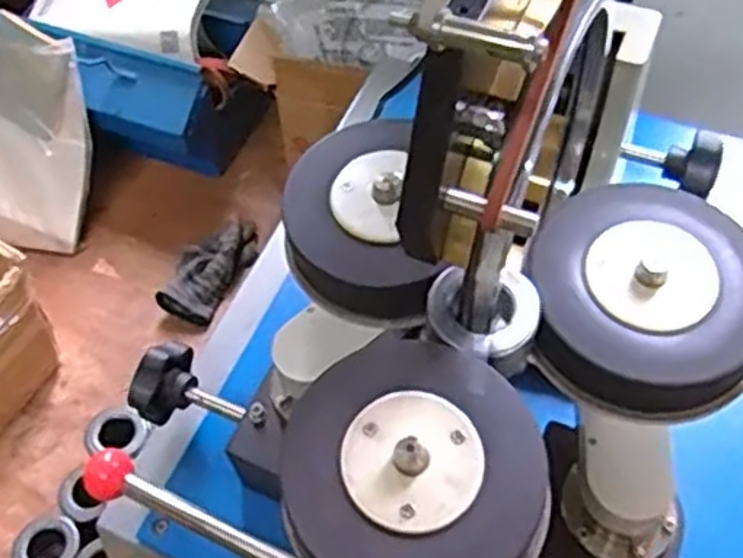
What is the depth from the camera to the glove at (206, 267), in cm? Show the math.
Opposite edges: (246, 221), (177, 318)
Real size across the line of sight ≈ 14.8 cm
Apparent size = √((246 - 177)² + (318 - 221)²) = 119 px
Focal length ≈ 860 px
Depth = focal length · real size / apparent size = 860 · 14.8 / 119 = 107.0 cm
